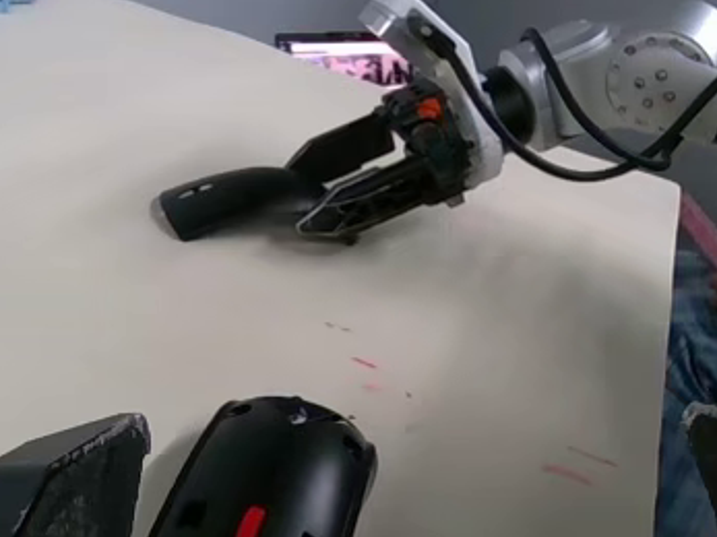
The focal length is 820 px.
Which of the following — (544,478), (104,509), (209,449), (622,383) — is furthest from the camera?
(622,383)

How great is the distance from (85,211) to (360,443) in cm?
22.7

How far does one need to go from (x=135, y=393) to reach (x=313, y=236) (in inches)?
7.01

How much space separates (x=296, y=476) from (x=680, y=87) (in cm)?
28.9

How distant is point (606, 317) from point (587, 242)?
0.107m

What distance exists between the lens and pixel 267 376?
33.2 cm

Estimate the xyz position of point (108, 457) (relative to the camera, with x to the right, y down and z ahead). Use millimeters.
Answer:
(-27, 20, 85)

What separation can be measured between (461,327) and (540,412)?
6.7cm

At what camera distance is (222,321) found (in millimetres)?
361

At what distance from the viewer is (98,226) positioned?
0.414m

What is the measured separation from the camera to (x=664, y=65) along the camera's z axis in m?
0.412

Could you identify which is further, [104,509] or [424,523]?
[424,523]

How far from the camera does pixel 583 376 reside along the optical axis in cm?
39.3

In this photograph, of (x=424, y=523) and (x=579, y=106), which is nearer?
(x=424, y=523)

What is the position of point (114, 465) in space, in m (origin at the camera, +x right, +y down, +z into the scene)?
(-0.027, 0.022, 0.087)

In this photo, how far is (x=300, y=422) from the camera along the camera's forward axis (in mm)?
265

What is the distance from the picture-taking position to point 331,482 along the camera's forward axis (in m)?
0.247

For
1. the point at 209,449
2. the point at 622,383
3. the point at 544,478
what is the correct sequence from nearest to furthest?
the point at 209,449
the point at 544,478
the point at 622,383

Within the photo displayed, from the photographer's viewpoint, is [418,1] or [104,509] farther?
[418,1]

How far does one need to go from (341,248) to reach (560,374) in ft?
0.455

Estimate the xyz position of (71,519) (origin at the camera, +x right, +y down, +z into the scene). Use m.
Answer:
(-0.027, 0.024, 0.075)

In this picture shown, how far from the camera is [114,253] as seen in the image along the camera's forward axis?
39.4 centimetres

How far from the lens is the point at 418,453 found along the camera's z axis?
1.019ft
